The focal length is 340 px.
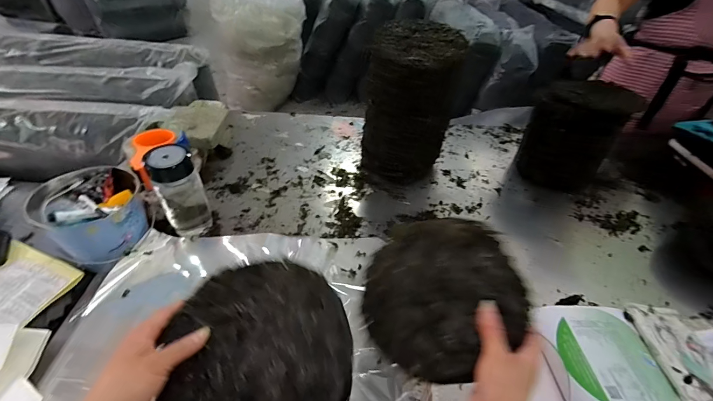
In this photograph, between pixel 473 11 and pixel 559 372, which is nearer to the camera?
pixel 559 372

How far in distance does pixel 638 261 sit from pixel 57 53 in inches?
65.21

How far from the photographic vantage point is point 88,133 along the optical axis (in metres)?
0.753

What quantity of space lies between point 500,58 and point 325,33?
3.907ft

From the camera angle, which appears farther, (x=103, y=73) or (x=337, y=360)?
(x=103, y=73)

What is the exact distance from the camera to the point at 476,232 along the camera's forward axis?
0.447m

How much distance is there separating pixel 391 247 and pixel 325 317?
0.133 meters

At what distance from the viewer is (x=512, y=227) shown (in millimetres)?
763

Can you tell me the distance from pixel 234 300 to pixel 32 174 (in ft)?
2.242

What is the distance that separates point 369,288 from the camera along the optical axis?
442 mm

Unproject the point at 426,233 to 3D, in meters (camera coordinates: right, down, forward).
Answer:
(0.097, 0.045, 0.462)

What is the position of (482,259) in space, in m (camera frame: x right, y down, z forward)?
(0.160, 0.075, 0.425)

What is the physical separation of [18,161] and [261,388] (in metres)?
0.809

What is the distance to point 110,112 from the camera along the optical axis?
767 mm

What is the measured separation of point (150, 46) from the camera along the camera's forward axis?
1.071m

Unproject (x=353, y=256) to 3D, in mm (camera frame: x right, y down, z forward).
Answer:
(-5, 109, 655)

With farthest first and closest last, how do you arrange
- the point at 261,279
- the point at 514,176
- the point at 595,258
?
the point at 514,176 → the point at 595,258 → the point at 261,279

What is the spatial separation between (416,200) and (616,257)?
430 mm

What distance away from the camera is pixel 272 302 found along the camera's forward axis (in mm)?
399

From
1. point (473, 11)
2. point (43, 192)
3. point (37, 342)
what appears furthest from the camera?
point (473, 11)

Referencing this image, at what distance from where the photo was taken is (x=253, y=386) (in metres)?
0.350

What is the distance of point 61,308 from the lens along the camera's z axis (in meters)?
0.563

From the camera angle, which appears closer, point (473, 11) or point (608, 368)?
point (608, 368)
